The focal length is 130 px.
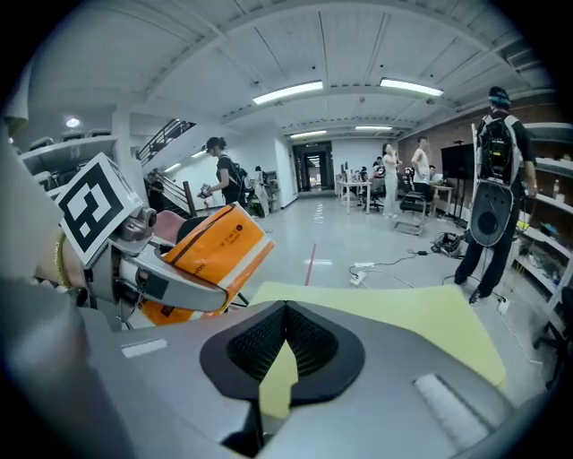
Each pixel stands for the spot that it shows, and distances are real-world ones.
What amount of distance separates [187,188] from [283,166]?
10.812ft

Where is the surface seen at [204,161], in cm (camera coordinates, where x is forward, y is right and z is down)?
(432.3, -313.4, -273.8)

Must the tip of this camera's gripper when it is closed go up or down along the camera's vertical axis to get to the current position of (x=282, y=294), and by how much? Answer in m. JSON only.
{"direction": "down", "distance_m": 0.220}

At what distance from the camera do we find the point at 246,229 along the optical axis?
139mm

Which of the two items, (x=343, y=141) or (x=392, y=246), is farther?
(x=343, y=141)

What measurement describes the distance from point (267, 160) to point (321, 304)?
438.7 centimetres

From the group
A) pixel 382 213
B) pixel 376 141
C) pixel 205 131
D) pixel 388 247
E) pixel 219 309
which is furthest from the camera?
pixel 376 141

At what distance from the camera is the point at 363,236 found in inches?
75.73

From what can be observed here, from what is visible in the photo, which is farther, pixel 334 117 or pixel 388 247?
pixel 334 117

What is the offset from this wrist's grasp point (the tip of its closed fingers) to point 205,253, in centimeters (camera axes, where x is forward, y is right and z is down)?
(1.1, -7.1, -3.4)

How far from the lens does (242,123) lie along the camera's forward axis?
315.8 cm

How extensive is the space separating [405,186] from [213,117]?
4.314 meters

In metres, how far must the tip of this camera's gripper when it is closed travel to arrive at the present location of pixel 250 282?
1.345

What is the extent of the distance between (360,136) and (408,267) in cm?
520.0

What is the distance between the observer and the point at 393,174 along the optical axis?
88.23 inches

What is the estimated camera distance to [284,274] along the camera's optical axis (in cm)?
138.3

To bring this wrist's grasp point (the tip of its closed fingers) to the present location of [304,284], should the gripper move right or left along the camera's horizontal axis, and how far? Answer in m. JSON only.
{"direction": "right", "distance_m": 0.171}

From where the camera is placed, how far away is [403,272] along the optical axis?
1082mm

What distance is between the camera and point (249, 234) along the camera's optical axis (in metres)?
0.140

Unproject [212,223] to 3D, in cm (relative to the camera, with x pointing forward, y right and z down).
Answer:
(12.3, -7.3, -1.0)

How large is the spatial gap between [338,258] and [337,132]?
477.6cm

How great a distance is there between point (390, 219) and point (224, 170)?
3090 millimetres

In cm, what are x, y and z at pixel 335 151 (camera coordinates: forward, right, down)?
(460.1, 185.8, -316.2)

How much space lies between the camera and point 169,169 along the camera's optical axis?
452.2cm

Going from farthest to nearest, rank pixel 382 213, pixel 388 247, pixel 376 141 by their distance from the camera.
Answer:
pixel 376 141 > pixel 382 213 > pixel 388 247

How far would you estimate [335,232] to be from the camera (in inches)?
86.58

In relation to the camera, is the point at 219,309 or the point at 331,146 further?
the point at 331,146
